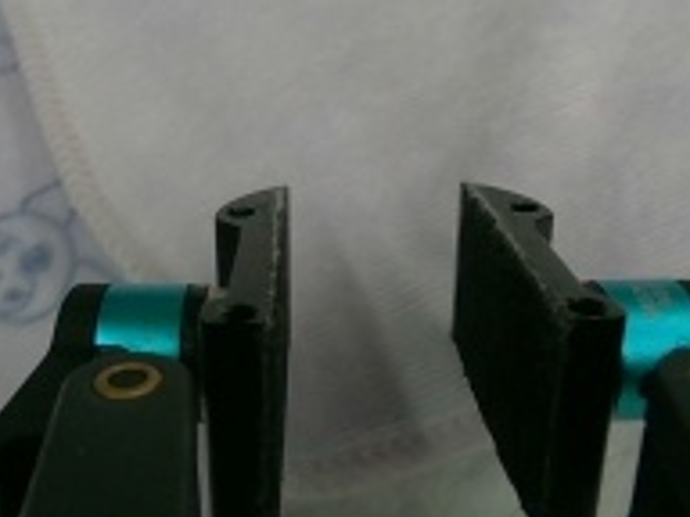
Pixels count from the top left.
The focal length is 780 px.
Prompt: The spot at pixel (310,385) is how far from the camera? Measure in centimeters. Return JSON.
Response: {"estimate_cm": 11.4}

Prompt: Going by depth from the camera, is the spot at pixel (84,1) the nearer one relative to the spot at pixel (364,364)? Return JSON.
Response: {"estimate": false}

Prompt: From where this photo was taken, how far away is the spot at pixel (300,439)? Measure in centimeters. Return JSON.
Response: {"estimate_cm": 11.1}

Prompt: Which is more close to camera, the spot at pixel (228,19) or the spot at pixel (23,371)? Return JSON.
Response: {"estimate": "spot at pixel (23,371)"}

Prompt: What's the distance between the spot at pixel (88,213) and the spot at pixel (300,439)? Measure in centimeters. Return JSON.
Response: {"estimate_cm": 5.2}

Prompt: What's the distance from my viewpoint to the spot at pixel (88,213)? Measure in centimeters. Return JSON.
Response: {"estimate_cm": 12.7}

